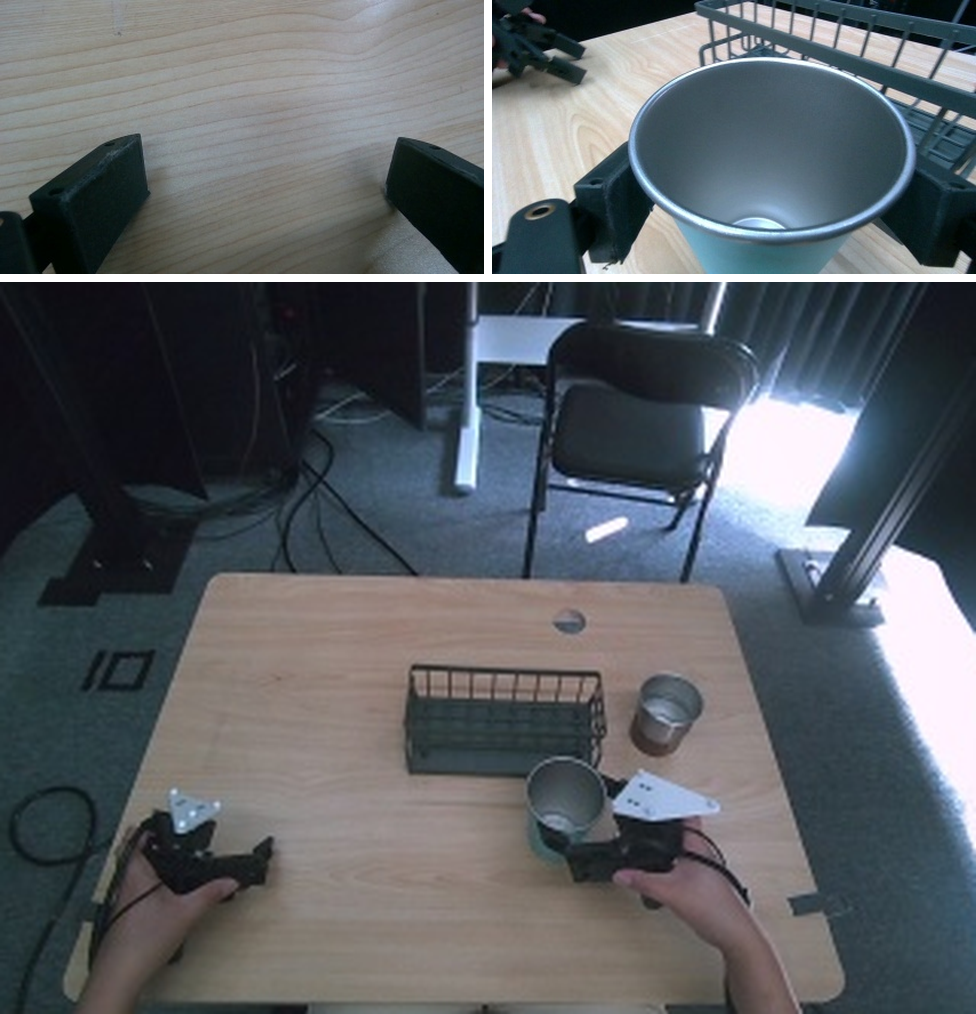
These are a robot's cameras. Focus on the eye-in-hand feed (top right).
farther target (point <808, 97>, the blue cup at <771, 166>):
blue cup at <771, 166>
the blue cup at <771, 166> distance from point <541, 36> (mm):
404
less depth (point <700, 12> vs point <541, 36>):
point <700, 12>
depth offset point <901, 19> relative to point <798, 154> (mm):
65
